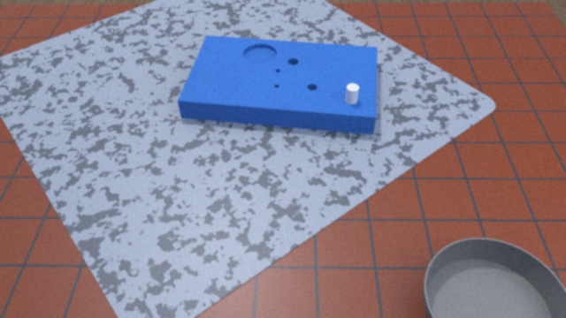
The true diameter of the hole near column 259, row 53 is 3.5 centimeters.
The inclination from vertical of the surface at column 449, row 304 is 90 degrees.
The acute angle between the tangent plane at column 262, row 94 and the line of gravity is 90 degrees.
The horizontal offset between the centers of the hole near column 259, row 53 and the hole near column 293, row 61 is 3.7 centimeters.
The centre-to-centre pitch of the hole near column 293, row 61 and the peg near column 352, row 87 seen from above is 8.1 centimeters.
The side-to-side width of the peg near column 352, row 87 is 1.1 centimeters.
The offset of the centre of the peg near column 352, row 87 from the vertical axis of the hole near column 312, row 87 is 4.1 centimeters.
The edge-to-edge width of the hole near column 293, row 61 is 1.1 centimeters.
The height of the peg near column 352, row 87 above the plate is 1.5 centimeters.
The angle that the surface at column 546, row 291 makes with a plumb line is 13 degrees.
